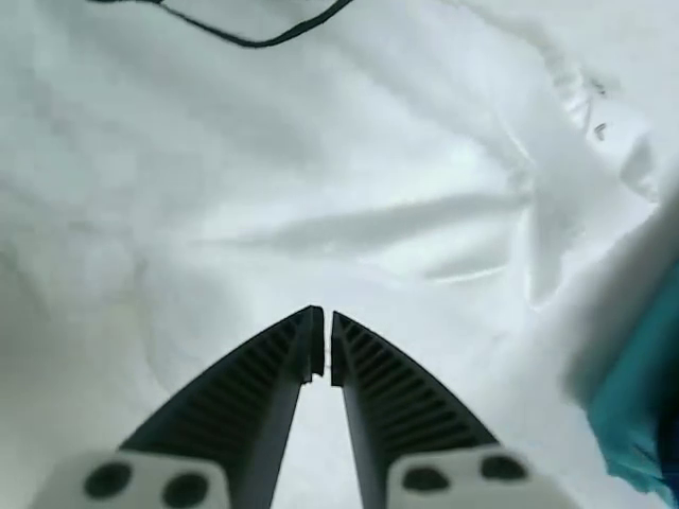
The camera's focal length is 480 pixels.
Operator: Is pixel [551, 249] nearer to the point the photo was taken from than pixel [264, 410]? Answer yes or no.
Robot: No
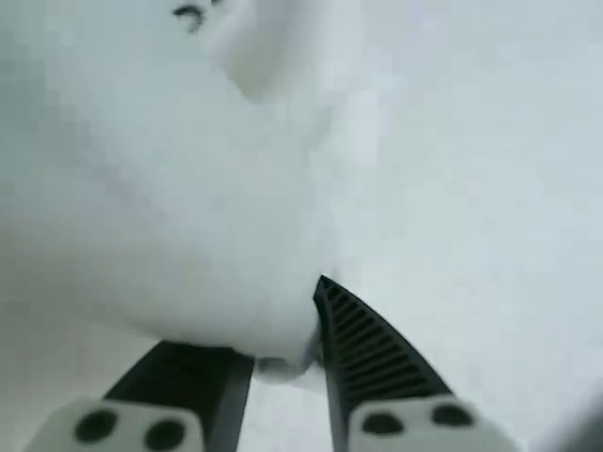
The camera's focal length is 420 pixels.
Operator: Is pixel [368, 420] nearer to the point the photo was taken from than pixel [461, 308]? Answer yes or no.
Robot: Yes
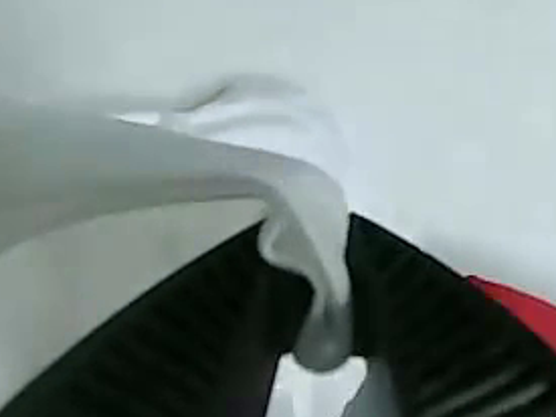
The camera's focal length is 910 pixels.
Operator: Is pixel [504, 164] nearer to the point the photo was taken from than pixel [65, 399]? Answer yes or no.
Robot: No
